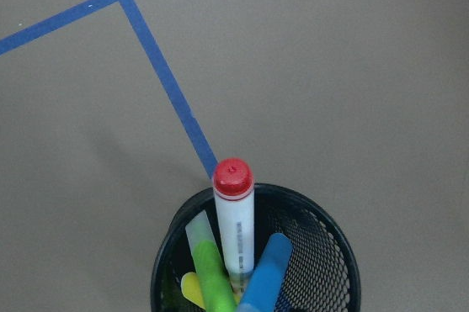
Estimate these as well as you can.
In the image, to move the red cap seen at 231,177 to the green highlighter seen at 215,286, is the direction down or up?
Down.

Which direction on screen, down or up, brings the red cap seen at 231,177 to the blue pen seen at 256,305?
Down.

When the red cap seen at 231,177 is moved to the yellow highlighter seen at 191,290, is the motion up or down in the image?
Down.

